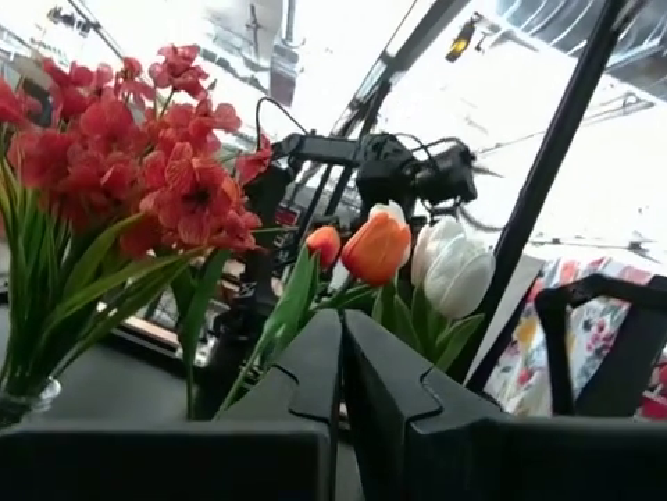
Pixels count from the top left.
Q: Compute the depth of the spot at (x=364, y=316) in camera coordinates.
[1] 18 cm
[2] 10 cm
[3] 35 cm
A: 2
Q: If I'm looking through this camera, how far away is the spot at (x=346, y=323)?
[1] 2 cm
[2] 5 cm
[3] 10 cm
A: 3
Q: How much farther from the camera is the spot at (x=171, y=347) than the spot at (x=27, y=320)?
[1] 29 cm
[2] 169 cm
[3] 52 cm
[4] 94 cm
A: 3
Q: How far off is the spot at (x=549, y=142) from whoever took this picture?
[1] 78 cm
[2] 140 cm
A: 1
